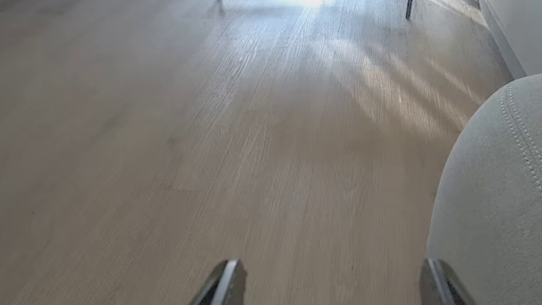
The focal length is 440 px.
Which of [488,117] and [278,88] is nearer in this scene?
[488,117]

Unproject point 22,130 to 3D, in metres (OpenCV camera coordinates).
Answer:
(-0.546, -0.046, 1.062)

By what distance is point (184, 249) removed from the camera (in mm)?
712

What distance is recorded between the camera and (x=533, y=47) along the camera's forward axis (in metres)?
0.872

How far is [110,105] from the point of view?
112.5 cm

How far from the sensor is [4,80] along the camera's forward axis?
4.198ft

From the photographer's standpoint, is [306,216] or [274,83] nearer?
[306,216]

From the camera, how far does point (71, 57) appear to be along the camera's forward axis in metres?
1.373

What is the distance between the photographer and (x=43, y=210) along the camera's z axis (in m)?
0.824

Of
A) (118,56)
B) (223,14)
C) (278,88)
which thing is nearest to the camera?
(278,88)

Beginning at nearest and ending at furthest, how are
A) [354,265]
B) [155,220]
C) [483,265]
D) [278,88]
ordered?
[483,265] → [354,265] → [155,220] → [278,88]

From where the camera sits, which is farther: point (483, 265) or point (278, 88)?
point (278, 88)

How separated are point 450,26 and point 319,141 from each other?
76.1 centimetres

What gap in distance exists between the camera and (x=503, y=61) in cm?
117.7

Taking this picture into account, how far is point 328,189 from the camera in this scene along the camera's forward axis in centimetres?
80.4

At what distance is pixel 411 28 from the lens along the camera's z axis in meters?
1.398

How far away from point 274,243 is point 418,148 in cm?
37.8

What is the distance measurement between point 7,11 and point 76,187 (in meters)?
1.184

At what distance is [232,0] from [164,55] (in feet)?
1.567

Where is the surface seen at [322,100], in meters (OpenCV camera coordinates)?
(0.126, -0.123, 1.068)

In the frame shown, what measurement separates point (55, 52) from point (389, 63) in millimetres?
975

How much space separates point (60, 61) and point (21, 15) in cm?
47.8

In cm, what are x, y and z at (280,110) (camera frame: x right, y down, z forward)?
(2.5, -9.6, 104.7)
